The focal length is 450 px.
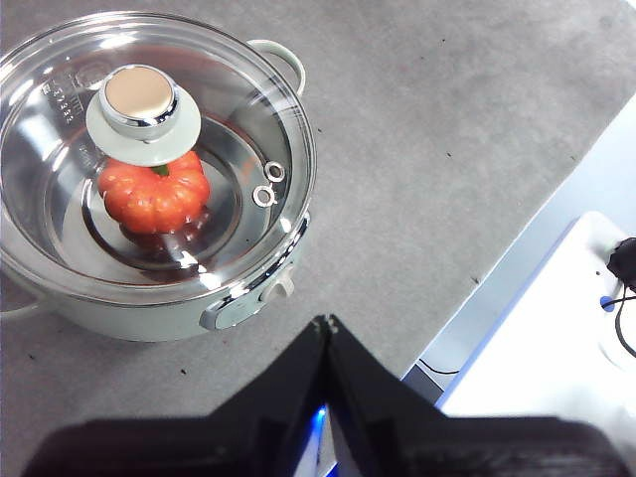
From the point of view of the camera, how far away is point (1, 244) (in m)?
0.289

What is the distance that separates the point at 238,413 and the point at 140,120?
243 mm

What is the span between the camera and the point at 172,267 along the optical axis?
39.1 cm

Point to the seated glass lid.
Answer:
[252,119]

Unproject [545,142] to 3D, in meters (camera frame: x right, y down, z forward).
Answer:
(0.292, -0.128, 0.604)

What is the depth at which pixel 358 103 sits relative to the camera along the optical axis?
563 mm

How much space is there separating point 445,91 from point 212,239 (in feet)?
1.236

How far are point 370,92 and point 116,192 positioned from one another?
0.351 meters

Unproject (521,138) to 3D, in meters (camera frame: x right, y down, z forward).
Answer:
(0.258, -0.133, 0.598)

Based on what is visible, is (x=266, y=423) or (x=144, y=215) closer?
(x=266, y=423)

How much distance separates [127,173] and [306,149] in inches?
5.44

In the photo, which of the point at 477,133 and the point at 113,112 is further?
the point at 477,133

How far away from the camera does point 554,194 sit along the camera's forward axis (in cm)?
57.4

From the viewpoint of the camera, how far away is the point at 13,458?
362 millimetres

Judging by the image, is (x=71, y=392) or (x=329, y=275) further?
(x=329, y=275)

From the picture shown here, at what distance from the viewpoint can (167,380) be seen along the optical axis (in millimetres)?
407

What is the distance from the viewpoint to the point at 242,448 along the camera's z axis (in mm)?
53

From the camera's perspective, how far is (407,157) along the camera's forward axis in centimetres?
54.9

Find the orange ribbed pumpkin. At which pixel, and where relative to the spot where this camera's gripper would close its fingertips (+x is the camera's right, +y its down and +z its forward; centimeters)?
(153,194), offset (-13.1, -6.1, 21.3)
